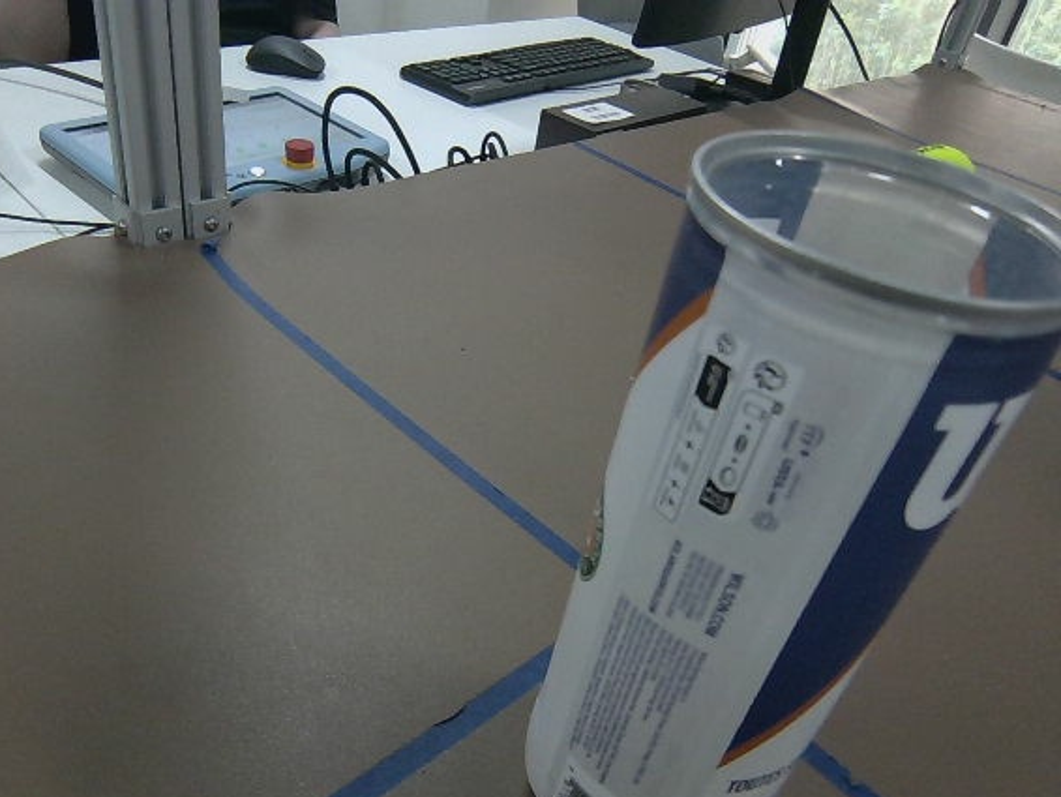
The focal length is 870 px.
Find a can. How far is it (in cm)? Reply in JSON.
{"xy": [855, 332], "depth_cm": 14.1}
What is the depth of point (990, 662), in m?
0.365
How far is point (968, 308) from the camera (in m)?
0.134
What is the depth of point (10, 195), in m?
0.809
